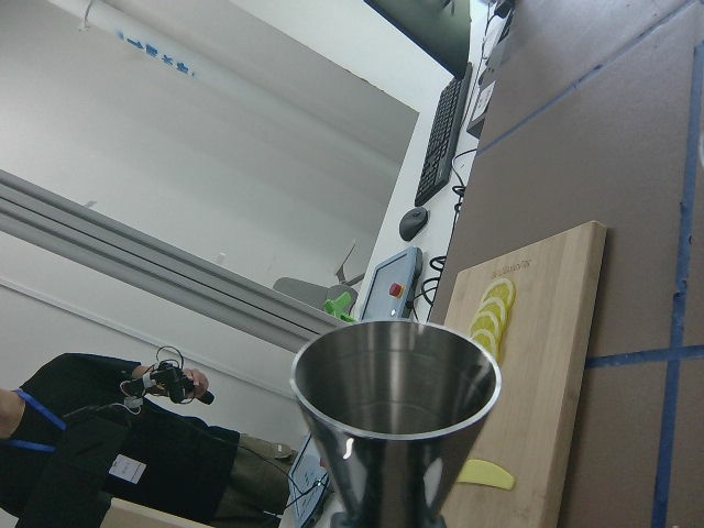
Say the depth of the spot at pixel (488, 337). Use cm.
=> 55.0 centimeters
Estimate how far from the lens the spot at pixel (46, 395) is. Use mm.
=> 1499 millimeters
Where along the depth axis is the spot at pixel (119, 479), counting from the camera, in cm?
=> 144.7 centimeters
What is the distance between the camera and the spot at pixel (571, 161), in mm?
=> 603 millimeters
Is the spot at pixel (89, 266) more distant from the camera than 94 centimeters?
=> no
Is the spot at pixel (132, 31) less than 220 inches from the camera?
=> yes
